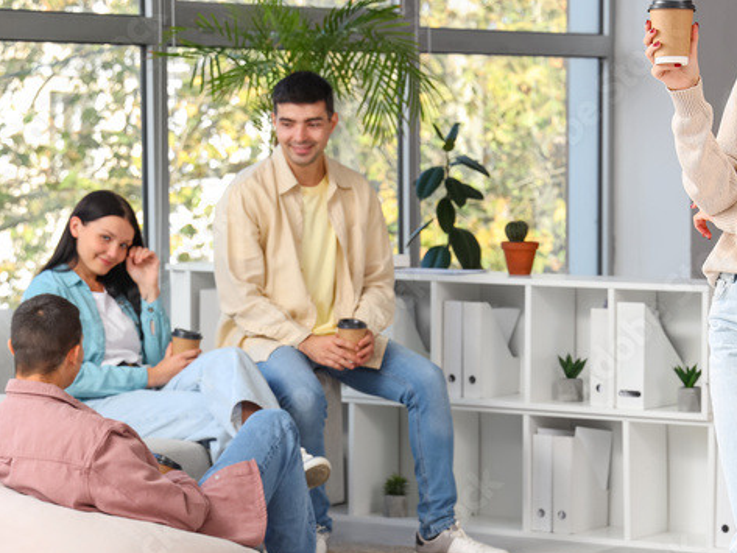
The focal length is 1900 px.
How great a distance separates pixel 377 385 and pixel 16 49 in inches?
67.6

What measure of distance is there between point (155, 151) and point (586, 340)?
168cm

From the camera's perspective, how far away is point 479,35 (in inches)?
318

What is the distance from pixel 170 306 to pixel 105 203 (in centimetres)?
141

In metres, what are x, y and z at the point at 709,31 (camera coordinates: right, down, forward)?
(1.56, -1.12, 8.66)

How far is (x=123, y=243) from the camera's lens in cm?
511

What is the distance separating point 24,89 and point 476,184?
8.20 ft

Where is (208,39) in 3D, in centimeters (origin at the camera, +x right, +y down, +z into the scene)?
(-57, -84, 681)

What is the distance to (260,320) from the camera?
5408mm

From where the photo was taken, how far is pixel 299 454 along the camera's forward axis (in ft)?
14.6

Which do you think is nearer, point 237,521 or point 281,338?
point 237,521

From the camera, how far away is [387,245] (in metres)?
5.62

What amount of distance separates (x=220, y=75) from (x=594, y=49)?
288cm

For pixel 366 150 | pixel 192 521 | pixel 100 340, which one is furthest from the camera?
pixel 366 150

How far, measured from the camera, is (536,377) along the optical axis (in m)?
5.84

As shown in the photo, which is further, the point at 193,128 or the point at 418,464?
the point at 193,128

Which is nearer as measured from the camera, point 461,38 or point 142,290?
point 142,290

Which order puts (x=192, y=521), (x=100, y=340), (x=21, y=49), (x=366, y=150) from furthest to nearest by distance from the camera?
(x=366, y=150) > (x=21, y=49) > (x=100, y=340) > (x=192, y=521)

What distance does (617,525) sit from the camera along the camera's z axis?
5869mm

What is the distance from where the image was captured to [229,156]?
6.88 metres

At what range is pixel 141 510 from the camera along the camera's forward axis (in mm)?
4032

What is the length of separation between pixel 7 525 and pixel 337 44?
8.92ft

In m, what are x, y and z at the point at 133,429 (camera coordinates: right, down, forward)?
(-0.55, 0.36, 4.50)
